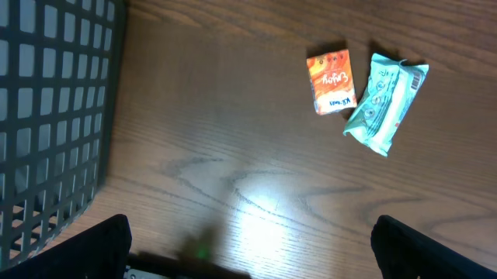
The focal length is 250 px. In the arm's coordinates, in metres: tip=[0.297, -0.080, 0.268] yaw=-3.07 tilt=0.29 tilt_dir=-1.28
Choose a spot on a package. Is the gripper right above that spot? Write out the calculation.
Package: at (396, 80)
Spot straight below the gripper: (261, 130)
Error right in the picture ≈ 0.172 m
Error up in the picture ≈ 0.072 m
Picture right, in the arm's axes = (cos(yaw), sin(yaw)) = (cos(-3.07), sin(-3.07)) = (-0.997, -0.072)
Picture up, in the arm's axes = (-sin(yaw), cos(yaw)) = (0.072, -0.997)
Move = error right × picture right + error up × picture up = 0.172 × (-0.997, -0.072) + 0.072 × (0.072, -0.997) = (-0.166, -0.084) m
New position = tip + move = (0.297, -0.080) + (-0.166, -0.084) = (0.131, -0.164) m
Length of the move = √((-0.166)² + (-0.084)²) = 0.186 m
Lined up (within 0.02 m)? 0.186 ≥ 0.02, so no
